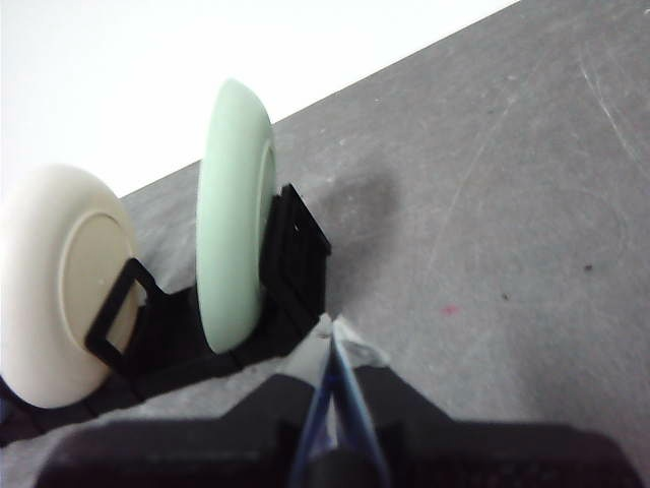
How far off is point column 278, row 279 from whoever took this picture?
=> 12.1in
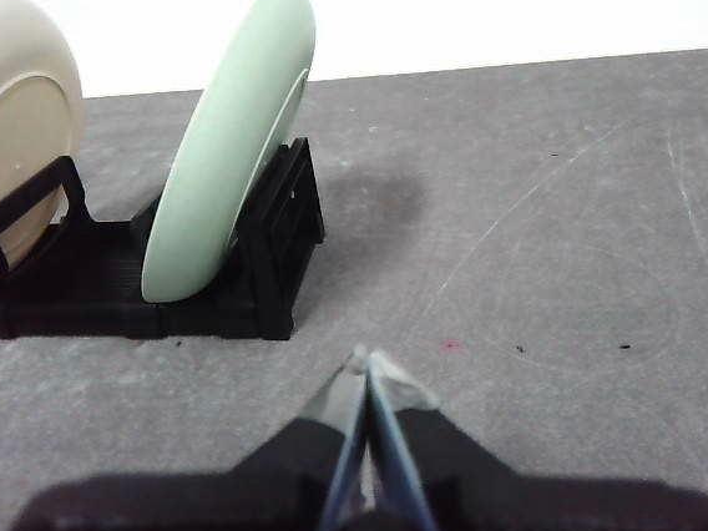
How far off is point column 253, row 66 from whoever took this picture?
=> 9.6in
